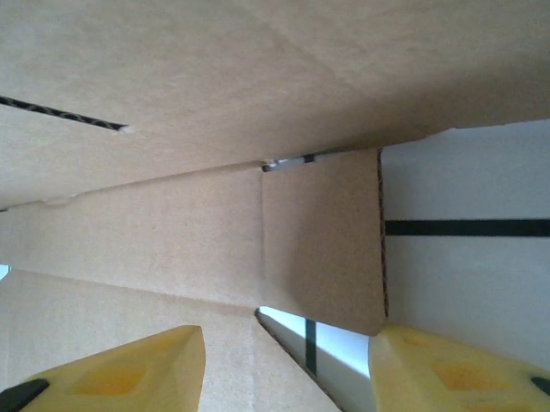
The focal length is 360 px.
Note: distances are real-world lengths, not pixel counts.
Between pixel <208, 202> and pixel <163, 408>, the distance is 0.085 m.
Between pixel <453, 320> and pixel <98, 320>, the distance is 0.183 m.
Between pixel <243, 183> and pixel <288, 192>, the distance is 0.022 m.
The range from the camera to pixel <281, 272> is 0.115 m.
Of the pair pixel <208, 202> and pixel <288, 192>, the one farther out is pixel <208, 202>.
